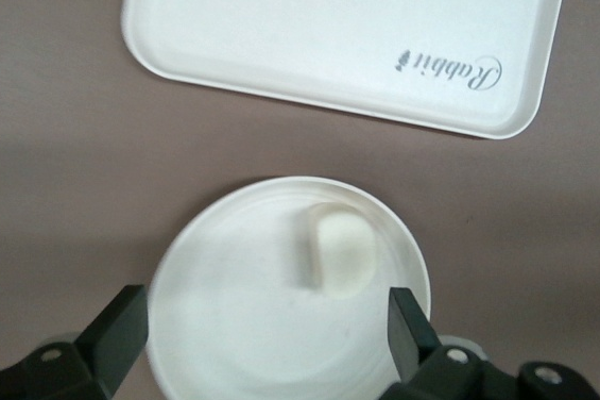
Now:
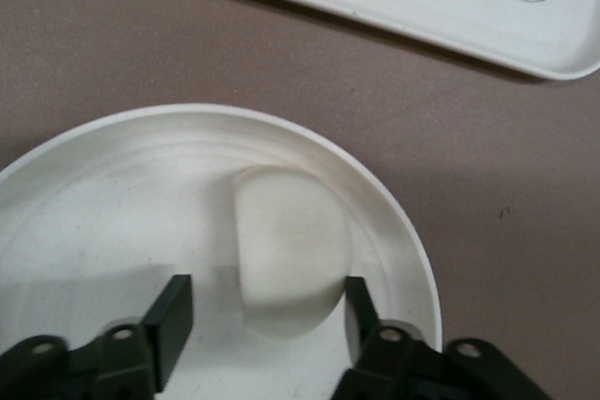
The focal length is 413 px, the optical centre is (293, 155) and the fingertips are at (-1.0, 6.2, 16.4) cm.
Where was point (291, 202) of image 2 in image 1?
[344, 226]
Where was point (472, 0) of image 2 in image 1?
[443, 93]
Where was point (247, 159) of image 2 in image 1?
[314, 199]
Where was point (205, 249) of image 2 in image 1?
[291, 251]
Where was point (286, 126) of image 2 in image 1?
[338, 182]
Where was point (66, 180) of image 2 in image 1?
[216, 219]
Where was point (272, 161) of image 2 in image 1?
[329, 200]
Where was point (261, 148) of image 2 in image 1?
[323, 193]
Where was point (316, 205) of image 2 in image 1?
[358, 227]
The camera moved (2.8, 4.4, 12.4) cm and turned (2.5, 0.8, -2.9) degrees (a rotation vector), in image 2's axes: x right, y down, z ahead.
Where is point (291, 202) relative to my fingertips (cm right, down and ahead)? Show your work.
Same point in image 1: (344, 226)
Lens distortion: small
Without the rotation = (344, 226) rotated by (-2.5, -0.8, 2.9) degrees = (334, 247)
Disparity in y = 247 - 202 = 45 px
Pixels from centre = 247 - 155 = 92 px
Depth = (focal length * move down - pixels from centre * move ahead) / disparity = (413 * 4.4 - 92 * 12.4) / 45 = (1817.2 - 1140.8) / 45 = 676.4 / 45 = 15.0 cm
Right of the camera = (x - centre x) * depth / focal length = (291 - 293) * 15.0 / 413 = -0.1 cm
Down from the camera = (y - centre y) * depth / focal length = (202 - 155) * 15.0 / 413 = 1.7 cm
Offset = (right, down, depth) - fingertips = (-0.1, 1.7, 15.0) - (-1.0, 6.2, 16.4) = (0.9, -4.5, -1.4) cm
Would closing now pinch that exact spot? no
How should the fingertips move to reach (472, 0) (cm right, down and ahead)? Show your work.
Same point in image 1: (443, 93)
Lens distortion: small
Without the rotation = (443, 93) rotated by (-2.5, -0.8, 2.9) degrees = (438, 119)
Disparity in y = 119 - 0 = 119 px
Pixels from centre = 119 - 155 = -36 px
Depth = (focal length * move down - pixels from centre * move ahead) / disparity = (413 * 4.4 - (-36) * 12.4) / 119 = (1817.2 - (-446.4)) / 119 = 2263.6 / 119 = 19.0 cm
Right of the camera = (x - centre x) * depth / focal length = (472 - 293) * 19.0 / 413 = 8.2 cm
Down from the camera = (y - centre y) * depth / focal length = (0 - 155) * 19.0 / 413 = -7.1 cm
Offset = (right, down, depth) - fingertips = (8.2, -7.1, 19.0) - (-1.0, 6.2, 16.4) = (9.2, -13.3, 2.6) cm
Would closing now pinch that exact spot? no
